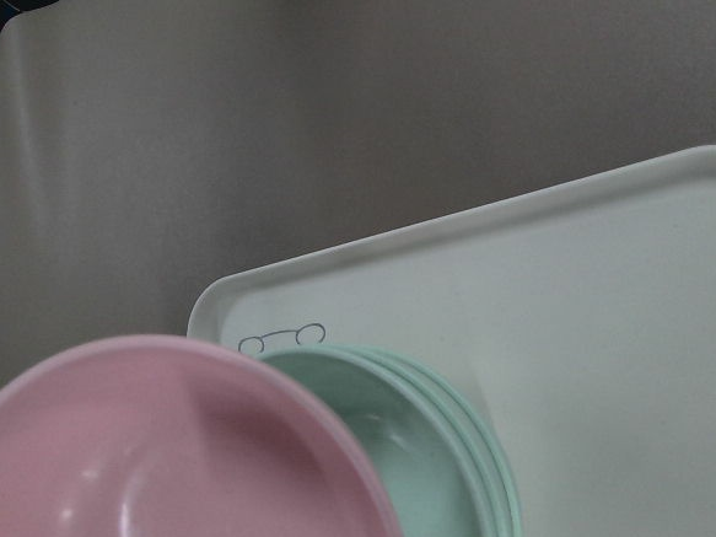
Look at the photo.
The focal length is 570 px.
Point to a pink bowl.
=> [171, 461]
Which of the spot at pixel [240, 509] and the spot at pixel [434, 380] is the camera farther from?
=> the spot at pixel [434, 380]
